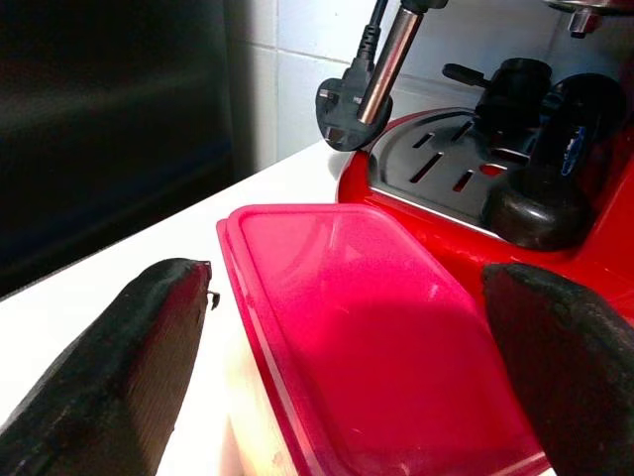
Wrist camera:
Depth estimate for the surface at column 69, row 252, please. Answer in a sentence.
Answer:
Along the camera's viewing axis, the surface at column 69, row 252 is 346 mm out.
What distance separates the pink lid located at column 367, row 368 from the camera? Answer in a sentence.
Answer:
The pink lid located at column 367, row 368 lies at roughly 102 mm from the camera.
I want the one farther from the camera, the surface at column 95, row 234 or the surface at column 384, row 83. Answer in a sentence.
Answer:
Checking the surface at column 95, row 234 against the surface at column 384, row 83, the farther from the camera turns out to be the surface at column 95, row 234.
The surface at column 510, row 246 or the surface at column 416, row 416, which one's closer? Answer in a sentence.
Answer:
Weighing the surface at column 416, row 416 against the surface at column 510, row 246 for camera distance, the nearer is the surface at column 416, row 416.
How far back from the lens is the surface at column 81, row 114? Answer in a sentence.
Answer:
As far as I can tell, the surface at column 81, row 114 is 314 mm from the camera.
